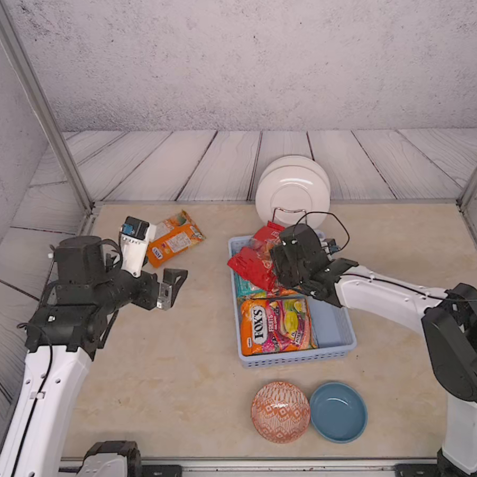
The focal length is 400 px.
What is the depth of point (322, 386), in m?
0.827
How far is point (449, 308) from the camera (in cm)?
54.8
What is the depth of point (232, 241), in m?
1.032
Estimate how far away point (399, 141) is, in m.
1.106
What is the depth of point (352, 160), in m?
1.149
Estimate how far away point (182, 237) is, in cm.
112.8
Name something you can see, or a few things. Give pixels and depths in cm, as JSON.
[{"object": "orange Fox's bag", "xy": [268, 325], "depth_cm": 89.6}]
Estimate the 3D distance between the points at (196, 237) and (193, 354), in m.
0.339
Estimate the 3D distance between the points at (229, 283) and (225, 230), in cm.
25.6
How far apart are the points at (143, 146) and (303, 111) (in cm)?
45.1
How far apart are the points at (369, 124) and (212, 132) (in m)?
0.419
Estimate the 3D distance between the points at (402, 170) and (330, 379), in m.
0.648
